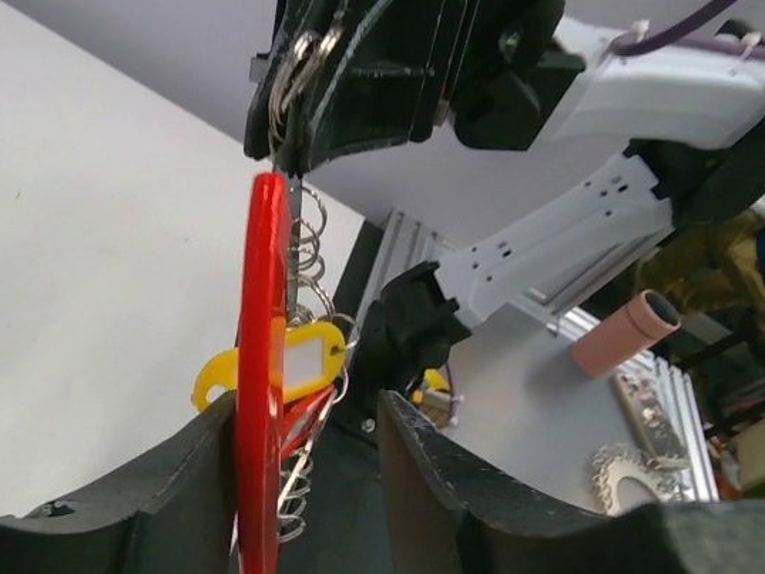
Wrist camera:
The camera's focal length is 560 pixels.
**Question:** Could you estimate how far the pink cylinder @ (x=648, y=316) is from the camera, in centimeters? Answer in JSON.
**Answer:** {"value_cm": 73.5}

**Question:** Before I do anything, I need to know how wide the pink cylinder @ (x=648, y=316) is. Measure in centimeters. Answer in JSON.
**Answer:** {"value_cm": 6.0}

